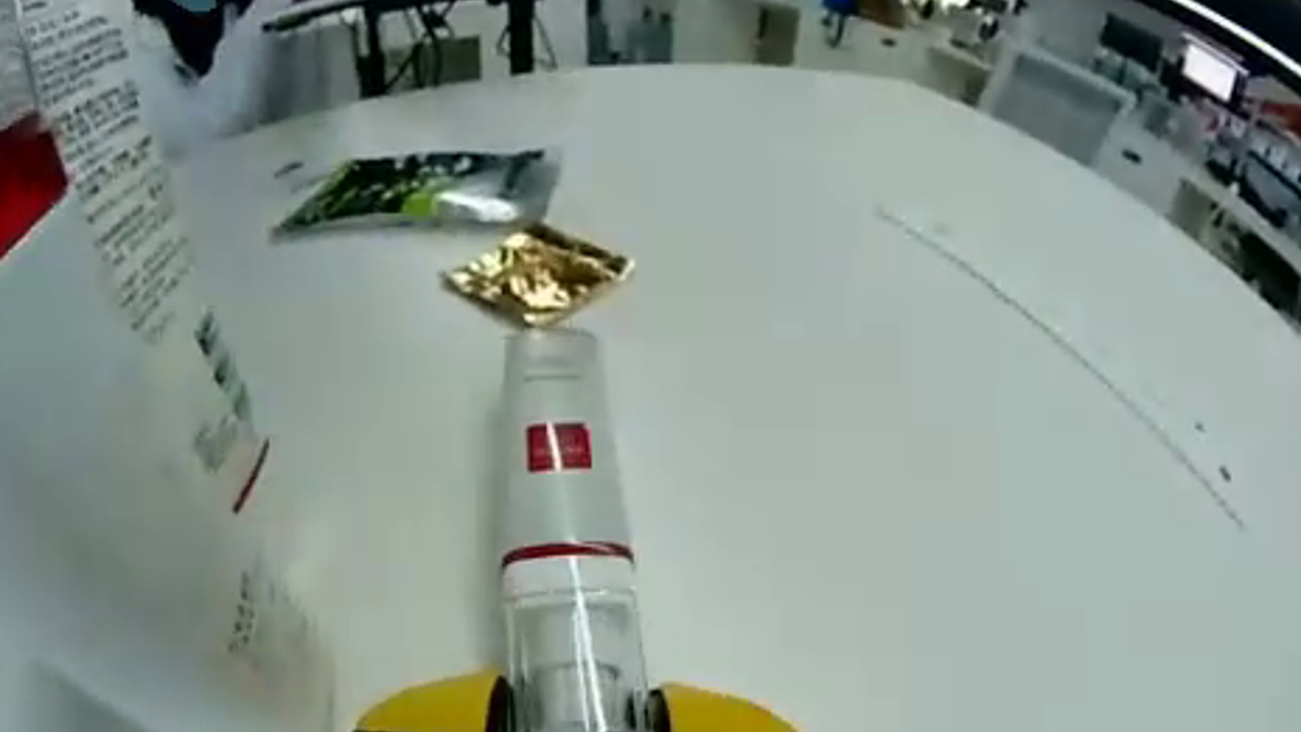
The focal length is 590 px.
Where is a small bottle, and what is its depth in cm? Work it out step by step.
Pixel: (567, 553)
Edge pixels: (503, 540), (626, 527)
Span in pixels = √((626 - 503)² + (540 - 527)²) = 124 px
Real span ≈ 2.7 cm
Distance = focal length × real span / span in pixels = 590 × 2.7 / 124 = 12.8 cm
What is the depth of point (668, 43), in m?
3.660
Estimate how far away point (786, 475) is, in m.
0.172
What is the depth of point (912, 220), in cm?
32.2
